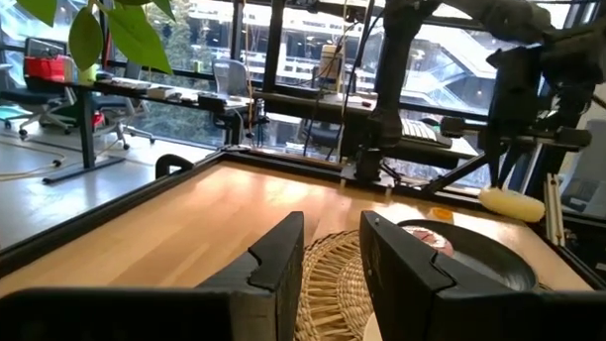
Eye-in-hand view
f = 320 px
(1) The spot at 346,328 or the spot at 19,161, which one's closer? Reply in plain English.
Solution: The spot at 346,328 is closer to the camera.
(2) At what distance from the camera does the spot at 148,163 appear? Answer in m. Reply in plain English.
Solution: Approximately 3.24 m.
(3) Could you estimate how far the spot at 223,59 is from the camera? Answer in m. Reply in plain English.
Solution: It's roughly 3.32 m from the lens.
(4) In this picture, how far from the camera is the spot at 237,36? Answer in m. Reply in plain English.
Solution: Its depth is about 3.37 m.
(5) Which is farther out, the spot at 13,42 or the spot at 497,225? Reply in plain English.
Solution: The spot at 13,42, by depth.
